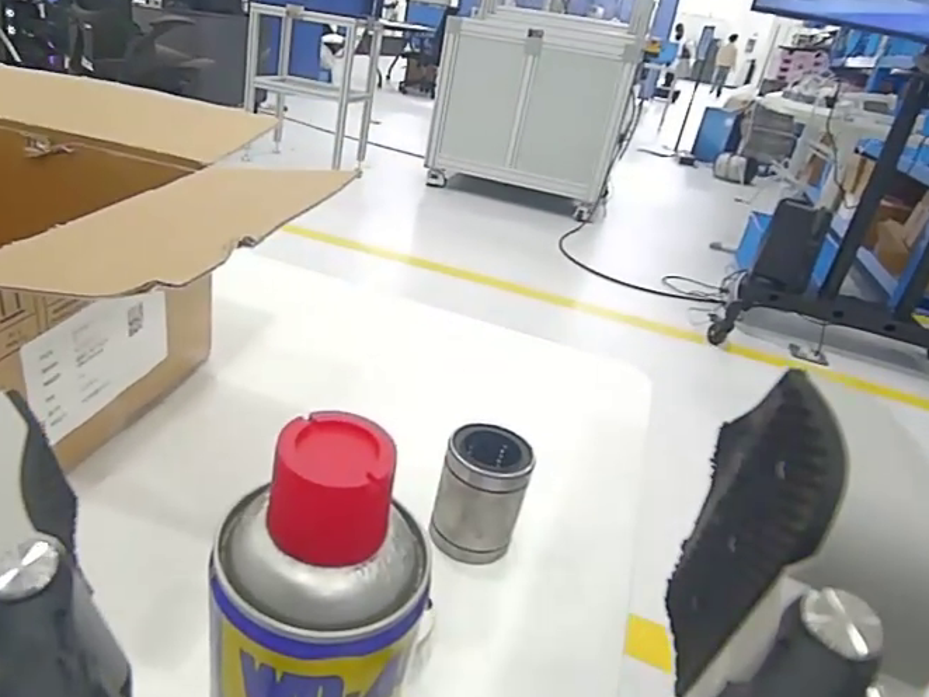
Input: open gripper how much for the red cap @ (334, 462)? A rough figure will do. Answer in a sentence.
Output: The red cap @ (334, 462) is approximately 3 cm in width.
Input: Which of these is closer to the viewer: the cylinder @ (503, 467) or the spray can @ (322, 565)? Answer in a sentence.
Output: Of the cylinder @ (503, 467) and the spray can @ (322, 565), nearest the camera position is the spray can.
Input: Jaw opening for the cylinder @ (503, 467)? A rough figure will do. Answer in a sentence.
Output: The width across the cylinder @ (503, 467) works out to 5 cm.
